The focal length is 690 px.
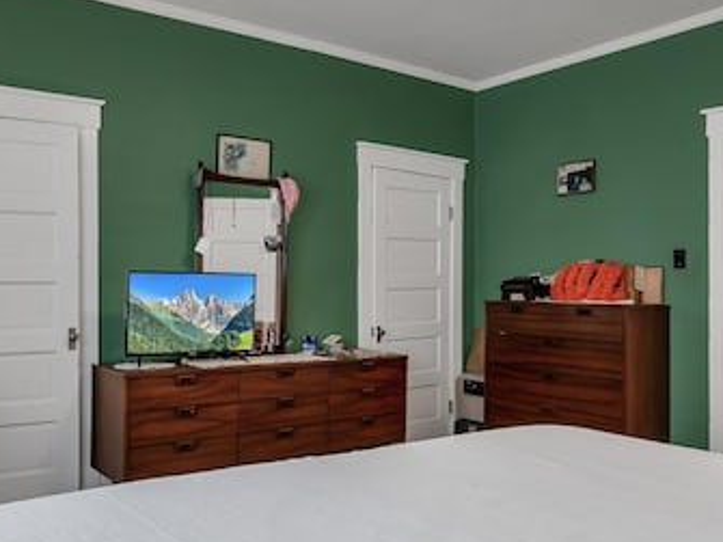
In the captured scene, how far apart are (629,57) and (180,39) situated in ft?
9.37

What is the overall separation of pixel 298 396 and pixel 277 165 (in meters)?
1.49

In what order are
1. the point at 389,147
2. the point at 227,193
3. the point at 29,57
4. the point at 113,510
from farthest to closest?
the point at 389,147, the point at 227,193, the point at 29,57, the point at 113,510

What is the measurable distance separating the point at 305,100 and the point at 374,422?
208 centimetres

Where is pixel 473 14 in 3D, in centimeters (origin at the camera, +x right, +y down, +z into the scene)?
(63, -149, 418)

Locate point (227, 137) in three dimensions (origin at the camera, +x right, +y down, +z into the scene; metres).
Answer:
(-0.81, -0.81, 4.11)

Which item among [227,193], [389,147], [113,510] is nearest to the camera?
[113,510]

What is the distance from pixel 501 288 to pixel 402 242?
0.74 meters

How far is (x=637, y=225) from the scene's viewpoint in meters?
4.71

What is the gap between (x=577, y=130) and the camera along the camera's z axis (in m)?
5.01

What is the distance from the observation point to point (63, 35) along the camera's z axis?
137 inches

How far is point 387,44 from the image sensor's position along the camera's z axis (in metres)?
4.63

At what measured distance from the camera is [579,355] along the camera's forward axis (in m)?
4.34

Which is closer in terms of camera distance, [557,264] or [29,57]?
[29,57]

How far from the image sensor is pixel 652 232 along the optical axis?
4.64 metres

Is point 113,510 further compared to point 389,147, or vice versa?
point 389,147

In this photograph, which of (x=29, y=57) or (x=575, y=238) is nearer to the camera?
(x=29, y=57)

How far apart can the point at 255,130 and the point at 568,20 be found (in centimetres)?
197

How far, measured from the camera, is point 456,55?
4923 millimetres

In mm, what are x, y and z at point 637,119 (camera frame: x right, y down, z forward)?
(1713, -957, 4708)

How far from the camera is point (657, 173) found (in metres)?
4.63

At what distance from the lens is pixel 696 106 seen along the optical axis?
4.45 m

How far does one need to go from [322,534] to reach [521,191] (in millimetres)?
4287
